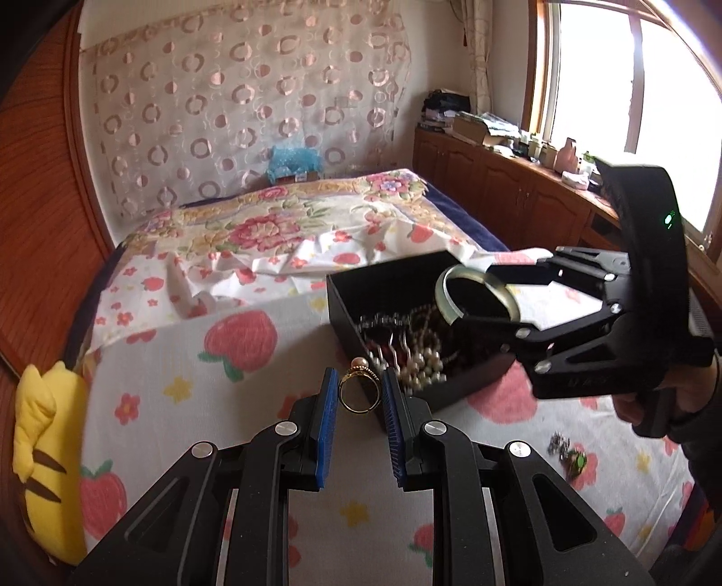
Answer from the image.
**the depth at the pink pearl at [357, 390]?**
About 21.5 centimetres

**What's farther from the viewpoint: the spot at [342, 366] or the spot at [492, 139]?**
The spot at [492, 139]

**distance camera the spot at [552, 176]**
About 105.5 centimetres

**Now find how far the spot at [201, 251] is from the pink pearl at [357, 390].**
About 87.9 centimetres

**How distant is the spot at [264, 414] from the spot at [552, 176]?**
About 155.7 centimetres

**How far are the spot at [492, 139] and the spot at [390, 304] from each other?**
About 163.7 centimetres

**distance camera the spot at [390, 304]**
About 26.5 centimetres

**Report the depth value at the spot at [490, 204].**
About 146.1 centimetres

